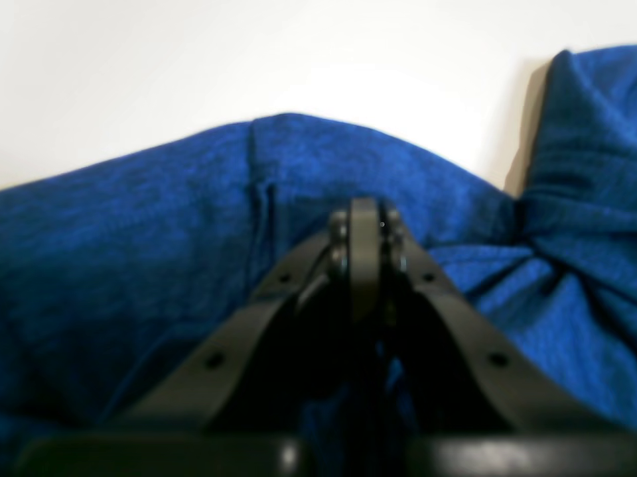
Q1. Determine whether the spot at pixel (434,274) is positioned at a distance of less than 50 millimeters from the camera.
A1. no

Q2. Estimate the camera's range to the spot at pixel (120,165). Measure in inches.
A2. Around 5.0 inches.

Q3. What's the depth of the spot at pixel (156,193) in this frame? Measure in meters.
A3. That's 0.127 meters.

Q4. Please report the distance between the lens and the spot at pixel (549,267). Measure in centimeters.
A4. That's 12.0 centimeters.

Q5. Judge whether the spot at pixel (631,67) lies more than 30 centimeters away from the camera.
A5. no

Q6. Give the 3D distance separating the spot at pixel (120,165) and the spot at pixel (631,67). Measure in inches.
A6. It's about 7.9 inches.

